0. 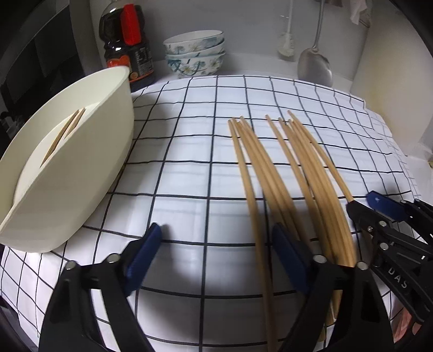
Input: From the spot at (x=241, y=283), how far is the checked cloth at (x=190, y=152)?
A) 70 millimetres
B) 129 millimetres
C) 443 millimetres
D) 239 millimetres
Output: B)
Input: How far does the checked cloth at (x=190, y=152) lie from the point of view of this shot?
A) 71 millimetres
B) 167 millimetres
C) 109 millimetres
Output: B)
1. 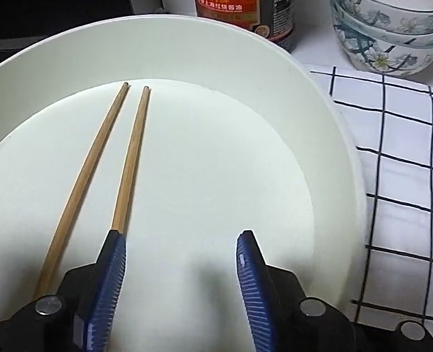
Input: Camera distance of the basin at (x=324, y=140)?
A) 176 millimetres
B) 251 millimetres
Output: A)
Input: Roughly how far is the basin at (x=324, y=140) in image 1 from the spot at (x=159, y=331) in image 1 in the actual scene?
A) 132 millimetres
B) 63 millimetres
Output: A)
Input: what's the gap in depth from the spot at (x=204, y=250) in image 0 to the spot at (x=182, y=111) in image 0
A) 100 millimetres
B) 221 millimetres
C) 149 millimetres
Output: A)
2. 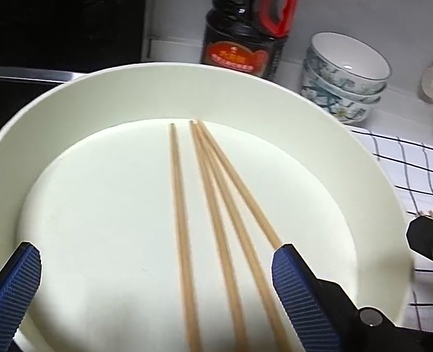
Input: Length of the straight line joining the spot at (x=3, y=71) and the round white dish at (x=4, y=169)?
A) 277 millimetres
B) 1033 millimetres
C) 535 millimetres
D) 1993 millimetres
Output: A)
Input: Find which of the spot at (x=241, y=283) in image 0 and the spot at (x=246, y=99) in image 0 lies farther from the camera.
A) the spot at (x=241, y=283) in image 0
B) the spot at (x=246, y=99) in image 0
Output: B)
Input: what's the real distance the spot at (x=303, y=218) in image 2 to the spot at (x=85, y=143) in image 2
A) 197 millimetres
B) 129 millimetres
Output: A)
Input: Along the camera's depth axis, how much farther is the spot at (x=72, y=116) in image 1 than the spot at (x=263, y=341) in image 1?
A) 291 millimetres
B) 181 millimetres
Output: B)
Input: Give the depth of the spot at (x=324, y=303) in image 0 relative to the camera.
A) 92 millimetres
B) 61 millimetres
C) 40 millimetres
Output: C)
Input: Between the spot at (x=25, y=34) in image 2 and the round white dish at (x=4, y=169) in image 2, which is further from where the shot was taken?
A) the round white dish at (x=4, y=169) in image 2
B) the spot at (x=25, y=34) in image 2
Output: B)
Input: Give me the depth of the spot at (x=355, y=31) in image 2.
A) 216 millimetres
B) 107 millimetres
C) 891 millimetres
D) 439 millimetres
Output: D)
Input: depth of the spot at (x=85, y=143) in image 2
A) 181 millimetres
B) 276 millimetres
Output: B)
